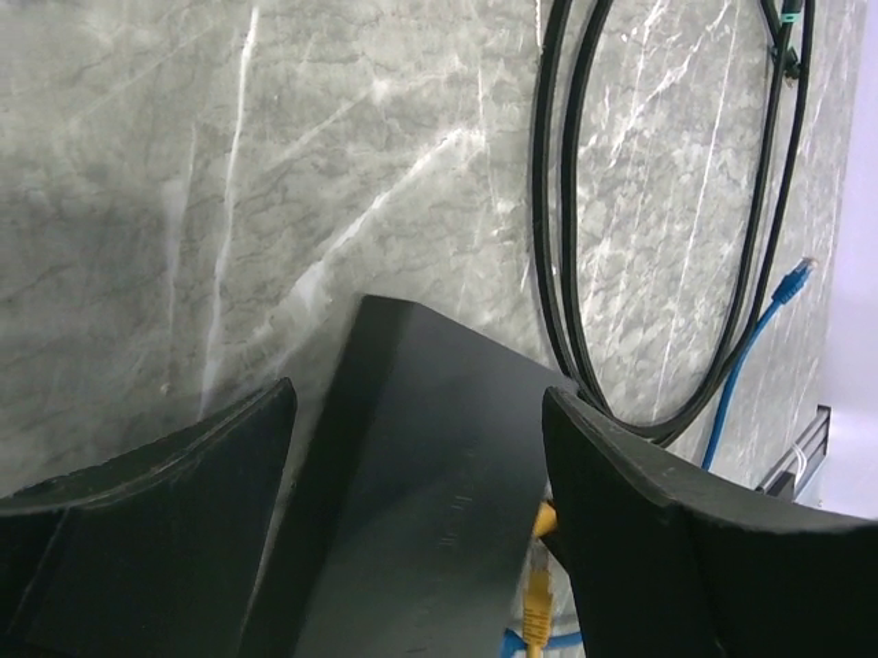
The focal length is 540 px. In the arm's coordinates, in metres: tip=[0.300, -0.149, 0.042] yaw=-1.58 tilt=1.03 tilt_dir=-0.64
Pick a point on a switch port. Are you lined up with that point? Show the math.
Switch port: pixel (424, 494)
Where the gripper would land if lowered vertically: (402, 392)
Error right in the picture ≈ 0.010 m
Error up in the picture ≈ -0.034 m
Picture right, in the arm's axes = (cos(yaw), sin(yaw)) = (cos(-1.58), sin(-1.58)) = (-0.009, -1.000)
Picture up, in the arm's axes = (-sin(yaw), cos(yaw)) = (1.000, -0.009)
Move = error right * picture right + error up * picture up = 0.010 * (-0.009, -1.000) + (-0.034) * (1.000, -0.009) = (-0.034, -0.010) m
Goal = tip + move = (0.300, -0.149) + (-0.034, -0.010) = (0.266, -0.159) m
Distance to move = sqrt((-0.034)^2 + (-0.010)^2) = 0.035 m
Lined up (within 0.02 m)? 0.035 >= 0.02, so no
